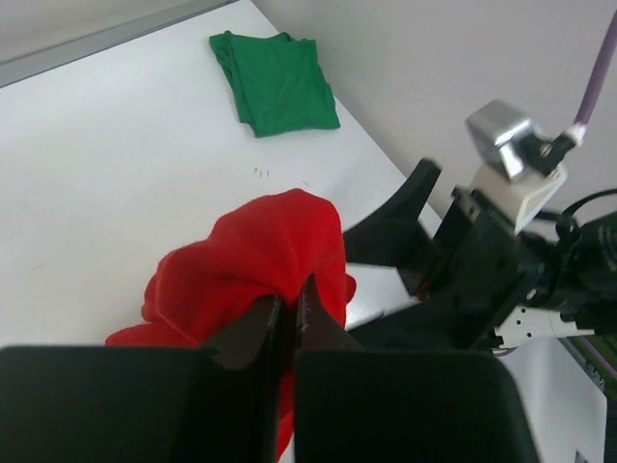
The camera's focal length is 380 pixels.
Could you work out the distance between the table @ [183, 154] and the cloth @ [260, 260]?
~51.3 cm
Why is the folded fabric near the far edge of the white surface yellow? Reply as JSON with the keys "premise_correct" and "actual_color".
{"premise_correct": false, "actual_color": "green"}
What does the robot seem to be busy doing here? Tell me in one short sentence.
It seems to be handling pieces of cloth, with a red one held up in the gripper.
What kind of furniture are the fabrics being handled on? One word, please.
Table
